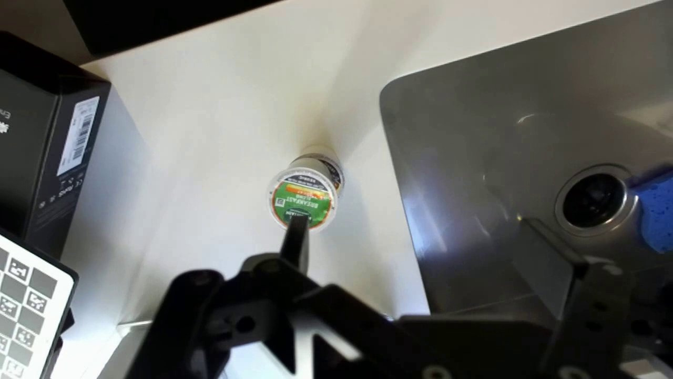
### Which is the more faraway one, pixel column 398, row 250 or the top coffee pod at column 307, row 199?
Pixel column 398, row 250.

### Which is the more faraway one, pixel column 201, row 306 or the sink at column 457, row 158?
The sink at column 457, row 158.

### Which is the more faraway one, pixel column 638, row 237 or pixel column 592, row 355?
Pixel column 638, row 237.

